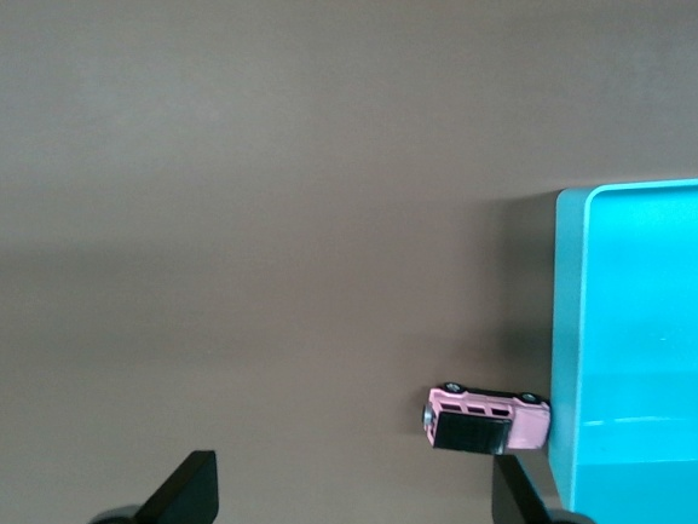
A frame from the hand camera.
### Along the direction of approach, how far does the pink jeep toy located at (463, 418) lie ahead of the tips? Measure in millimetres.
Estimated 233 millimetres.

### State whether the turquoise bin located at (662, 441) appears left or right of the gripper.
Right, I think.

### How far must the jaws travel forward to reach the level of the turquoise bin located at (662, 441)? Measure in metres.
The turquoise bin located at (662, 441): 0.265 metres.

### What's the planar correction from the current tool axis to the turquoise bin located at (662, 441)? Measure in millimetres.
Move 273 millimetres to the right and 114 millimetres down.

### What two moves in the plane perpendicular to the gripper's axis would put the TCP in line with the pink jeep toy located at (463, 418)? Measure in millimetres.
The alignment correction needed for the pink jeep toy located at (463, 418) in the gripper frame is 77 millimetres to the right and 76 millimetres down.

